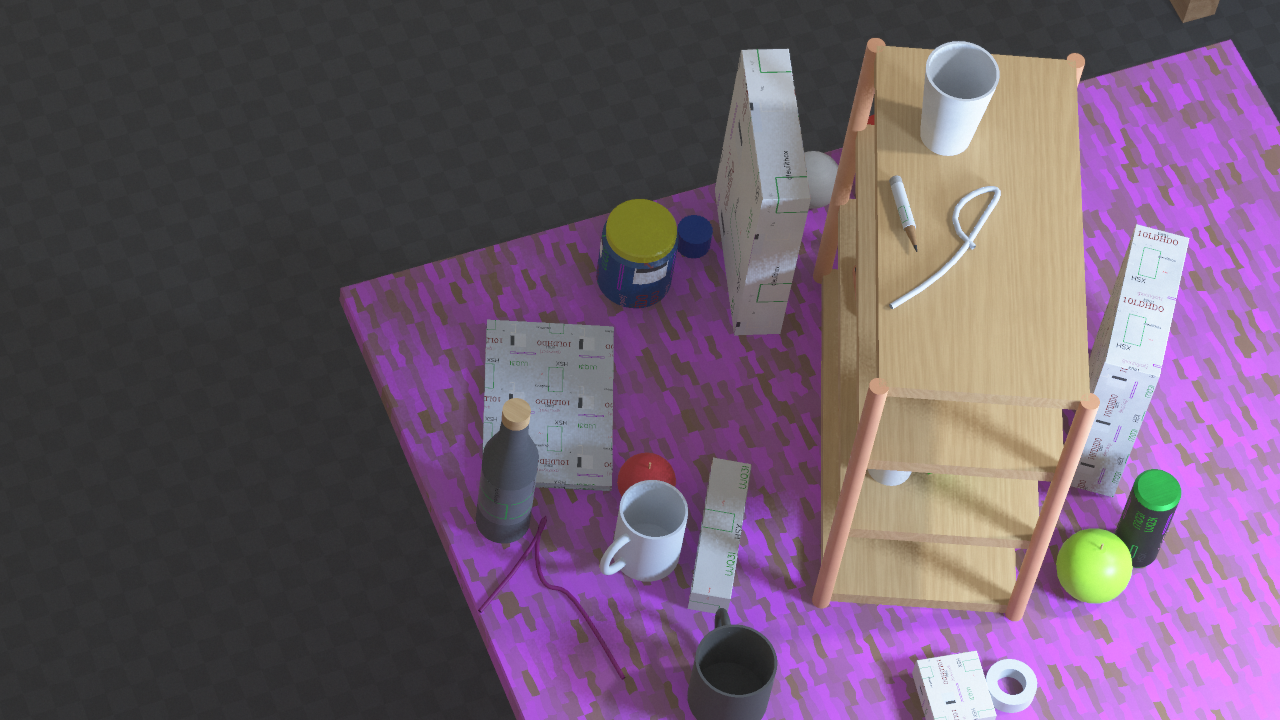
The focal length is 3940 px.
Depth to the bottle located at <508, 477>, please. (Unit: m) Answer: 4.20
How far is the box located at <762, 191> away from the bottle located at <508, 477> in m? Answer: 0.42
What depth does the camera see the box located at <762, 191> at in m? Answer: 4.27
